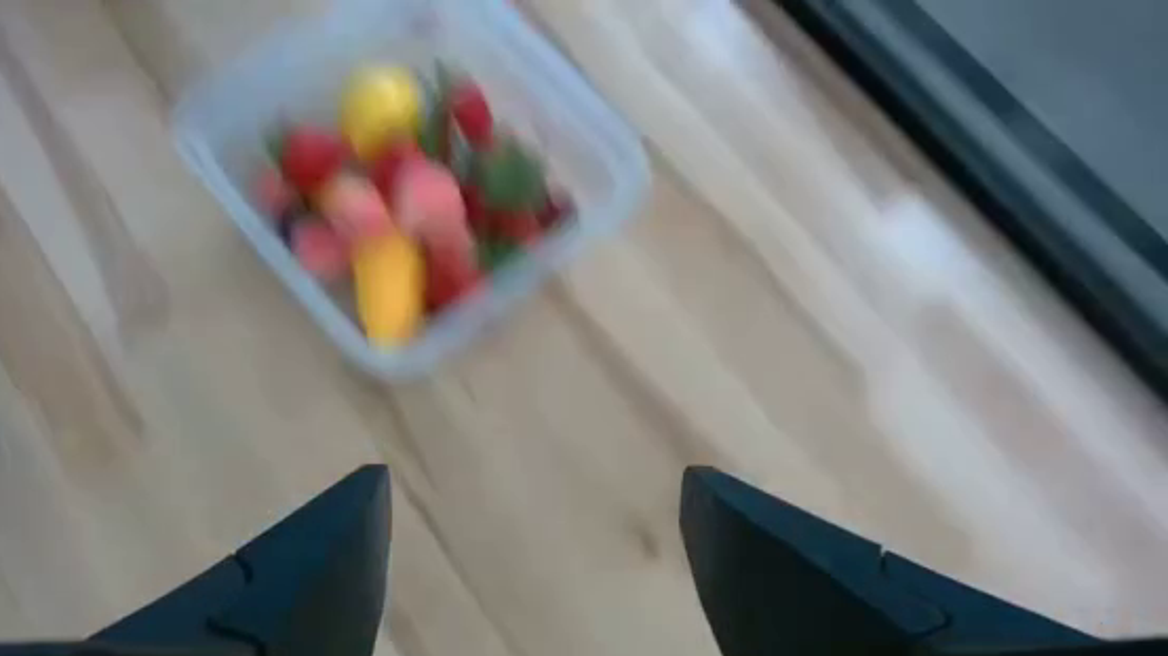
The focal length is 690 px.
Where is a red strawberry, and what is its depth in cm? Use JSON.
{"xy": [313, 159], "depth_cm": 34.1}
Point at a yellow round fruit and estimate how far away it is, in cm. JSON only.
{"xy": [382, 93], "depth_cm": 35.3}
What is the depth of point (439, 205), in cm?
32.4
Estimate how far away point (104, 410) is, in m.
0.345
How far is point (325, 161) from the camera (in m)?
0.343
